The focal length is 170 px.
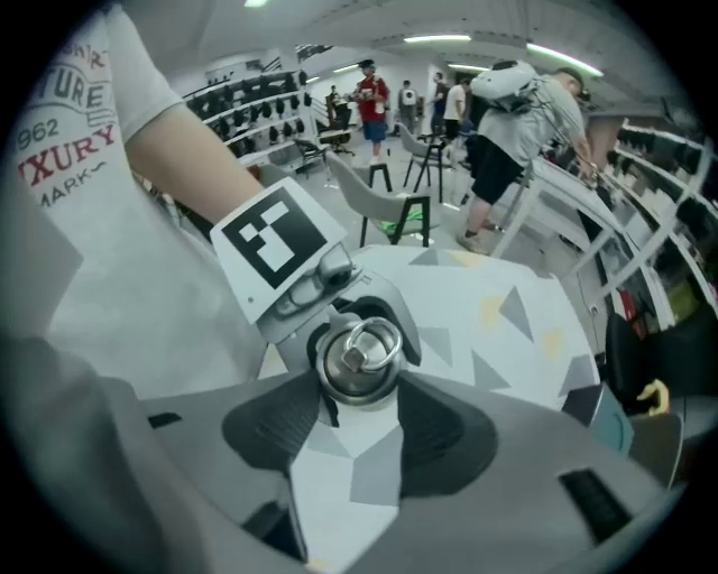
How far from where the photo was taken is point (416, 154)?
1.338 metres

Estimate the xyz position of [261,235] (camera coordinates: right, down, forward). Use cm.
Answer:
(-6.6, -3.4, 9.8)

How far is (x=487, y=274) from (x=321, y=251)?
0.307 m

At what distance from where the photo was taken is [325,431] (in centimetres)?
17.2

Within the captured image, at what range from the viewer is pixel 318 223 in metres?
0.116

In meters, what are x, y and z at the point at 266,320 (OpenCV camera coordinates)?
(-0.078, 0.026, 0.124)

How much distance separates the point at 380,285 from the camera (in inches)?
6.32

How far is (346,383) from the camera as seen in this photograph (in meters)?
0.090

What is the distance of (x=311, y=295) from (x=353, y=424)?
174 mm

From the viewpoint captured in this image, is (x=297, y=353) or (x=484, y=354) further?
(x=484, y=354)

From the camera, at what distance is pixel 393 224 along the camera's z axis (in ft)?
2.622

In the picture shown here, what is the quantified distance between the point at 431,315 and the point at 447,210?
184.6 centimetres

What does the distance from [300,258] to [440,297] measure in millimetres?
229

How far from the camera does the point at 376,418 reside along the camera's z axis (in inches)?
6.95

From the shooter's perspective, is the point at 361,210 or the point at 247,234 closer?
the point at 247,234

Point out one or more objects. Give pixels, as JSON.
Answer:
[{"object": "polished metal ring", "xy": [362, 345]}]

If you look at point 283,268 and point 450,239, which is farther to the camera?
point 450,239

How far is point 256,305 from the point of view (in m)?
0.096
